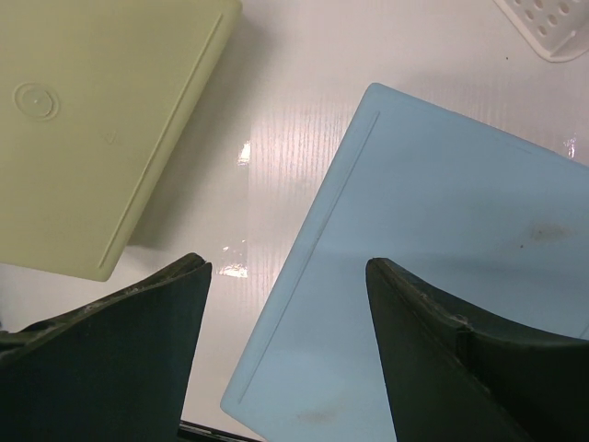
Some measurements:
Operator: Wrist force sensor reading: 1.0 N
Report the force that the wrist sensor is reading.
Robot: The wrist force sensor reads 1.0 N.
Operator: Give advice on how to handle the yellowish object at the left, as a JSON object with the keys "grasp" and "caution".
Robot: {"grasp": "Grip it by one of its edges rather than its broad flat face.", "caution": "Lift it slowly and keep it level, since it may be hollow or hold something underneath."}
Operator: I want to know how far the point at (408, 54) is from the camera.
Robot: Roughly 297 millimeters.
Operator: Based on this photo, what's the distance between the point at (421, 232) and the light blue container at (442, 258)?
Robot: Roughly 21 millimeters.
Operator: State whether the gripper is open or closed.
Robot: The gripper is open, with a wide gap between its two dark fingers.
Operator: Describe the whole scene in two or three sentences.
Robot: A light blue, flat-faced object and a yellowish one lie on a shiny white surface, seen from above. Part of a white item with holes in it shows in the top right corner. Two dark gripper fingers reach in from the bottom of the view.
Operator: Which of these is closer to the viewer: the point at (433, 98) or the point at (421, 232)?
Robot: The point at (421, 232).
